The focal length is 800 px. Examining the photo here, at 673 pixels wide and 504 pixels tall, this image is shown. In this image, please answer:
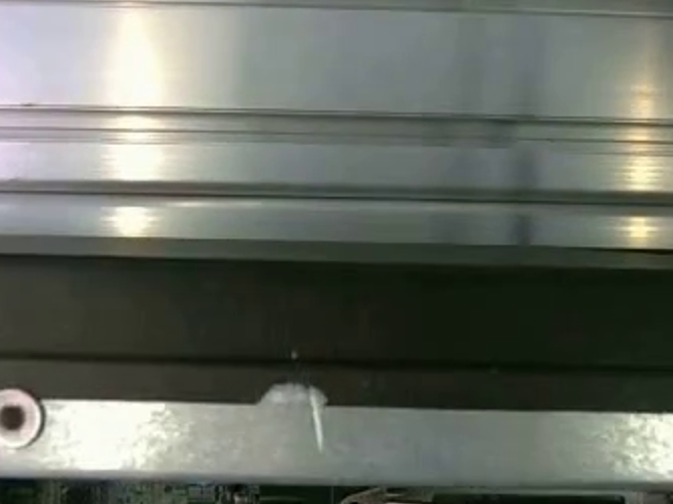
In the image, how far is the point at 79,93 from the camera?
0.241m

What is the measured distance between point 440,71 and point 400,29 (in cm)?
1.8

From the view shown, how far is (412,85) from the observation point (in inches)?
9.58

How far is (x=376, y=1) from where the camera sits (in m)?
0.242

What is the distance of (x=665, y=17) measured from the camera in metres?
0.242

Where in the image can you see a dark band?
(358, 324)

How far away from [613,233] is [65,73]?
0.571 feet

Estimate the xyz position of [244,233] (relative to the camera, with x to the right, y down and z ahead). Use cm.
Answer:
(-2.8, -0.5, 24.3)

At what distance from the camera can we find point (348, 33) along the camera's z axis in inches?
9.53

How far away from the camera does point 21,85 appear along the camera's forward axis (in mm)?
240

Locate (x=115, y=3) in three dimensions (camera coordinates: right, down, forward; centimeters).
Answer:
(-6.6, -7.5, 24.0)

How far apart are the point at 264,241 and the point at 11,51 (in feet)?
0.310

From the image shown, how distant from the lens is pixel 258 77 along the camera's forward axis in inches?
9.56

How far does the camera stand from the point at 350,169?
244mm

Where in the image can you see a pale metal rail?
(521, 442)
